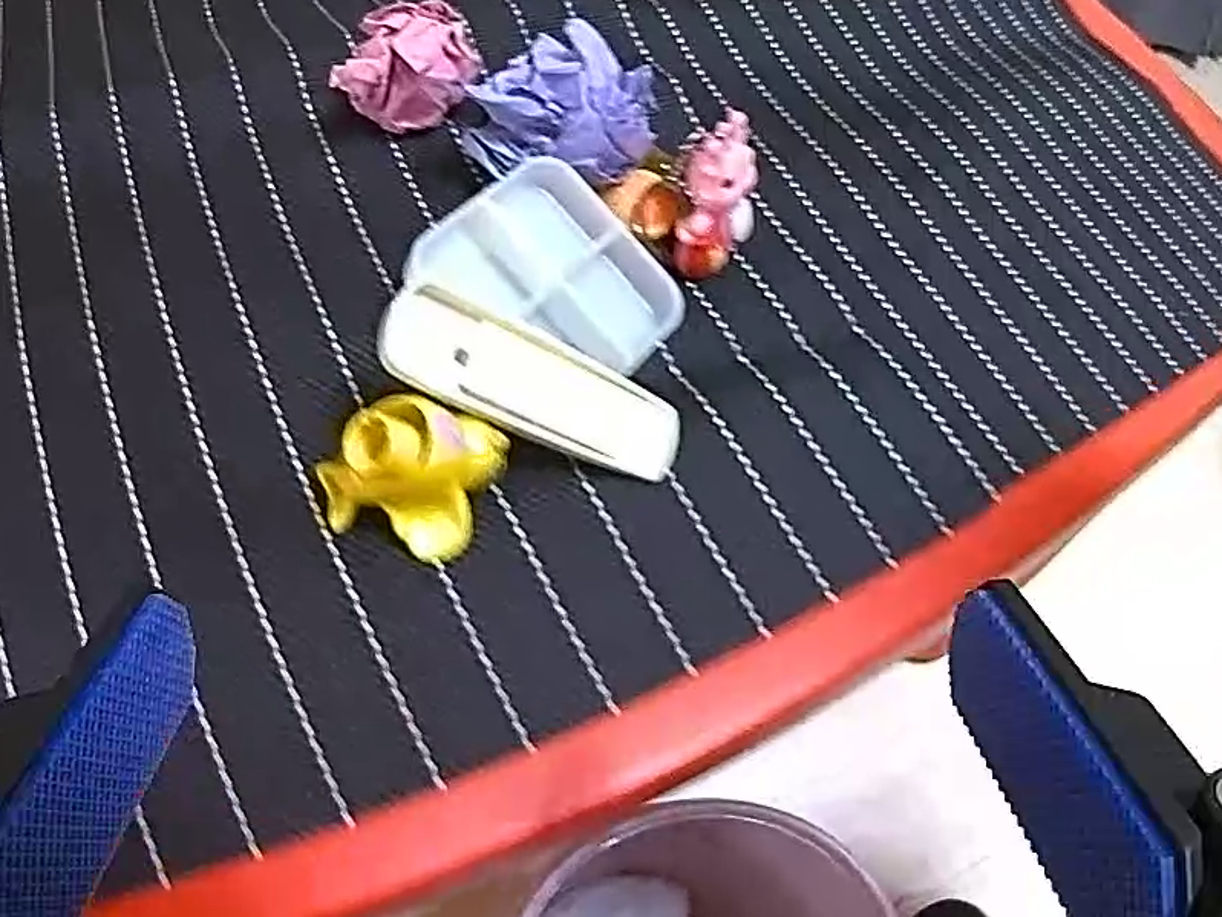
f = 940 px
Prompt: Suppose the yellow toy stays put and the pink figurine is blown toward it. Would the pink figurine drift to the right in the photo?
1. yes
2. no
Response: 2

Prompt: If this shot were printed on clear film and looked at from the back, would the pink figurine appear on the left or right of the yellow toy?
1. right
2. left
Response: 2

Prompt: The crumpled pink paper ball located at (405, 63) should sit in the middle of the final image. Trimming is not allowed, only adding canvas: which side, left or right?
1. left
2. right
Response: 1

